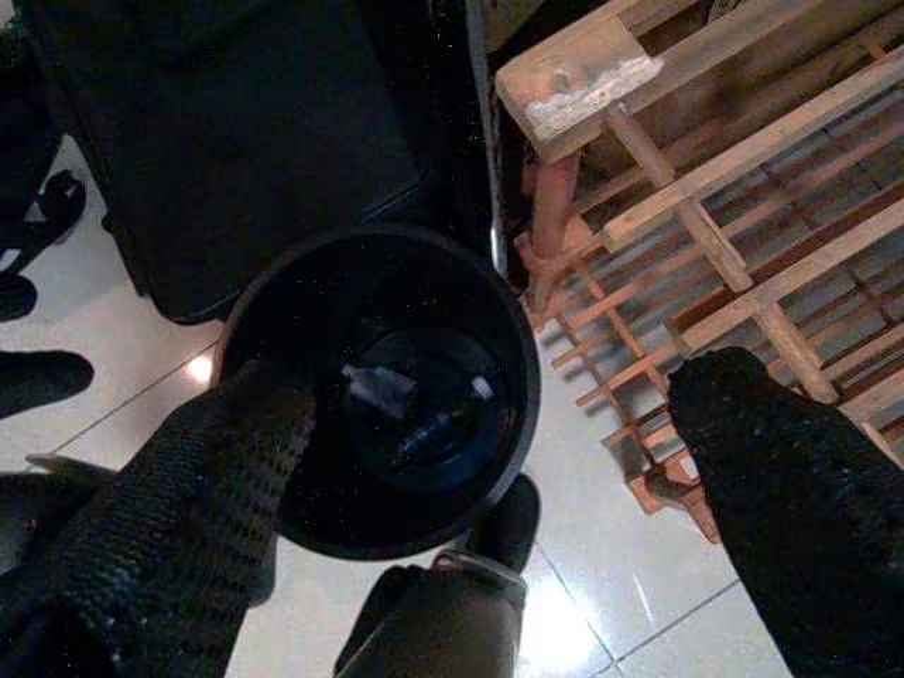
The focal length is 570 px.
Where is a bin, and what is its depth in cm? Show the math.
Pixel: (526, 353)
Opposite edges: (322, 236), (452, 538)
Apparent size = √((452 − 322)² + (538 − 236)²) = 329 px
Physical size ≈ 22.9 cm
Depth = focal length × physical size ÷ apparent size = 570 × 22.9 ÷ 329 = 39.7 cm
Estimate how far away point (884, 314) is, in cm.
48.5
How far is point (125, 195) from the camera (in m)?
0.464
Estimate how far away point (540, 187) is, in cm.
32.0
